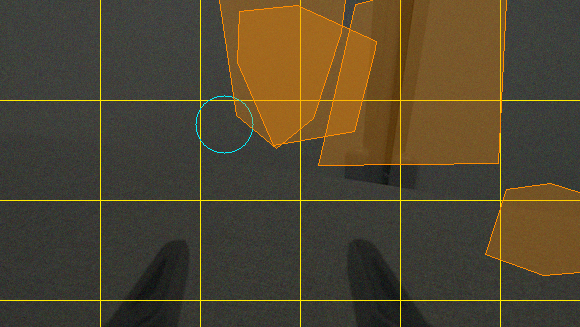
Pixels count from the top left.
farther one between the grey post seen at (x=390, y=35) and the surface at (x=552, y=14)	the grey post seen at (x=390, y=35)
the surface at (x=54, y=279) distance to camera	0.218 m
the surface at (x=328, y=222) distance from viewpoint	0.273 m
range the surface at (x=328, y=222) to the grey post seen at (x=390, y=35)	0.385 m
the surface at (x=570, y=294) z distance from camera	0.212 m
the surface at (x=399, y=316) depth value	0.078 m
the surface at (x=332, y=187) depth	0.327 m
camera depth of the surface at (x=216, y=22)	0.651 m
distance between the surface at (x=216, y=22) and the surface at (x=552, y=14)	0.450 m
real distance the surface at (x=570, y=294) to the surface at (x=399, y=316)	0.189 m
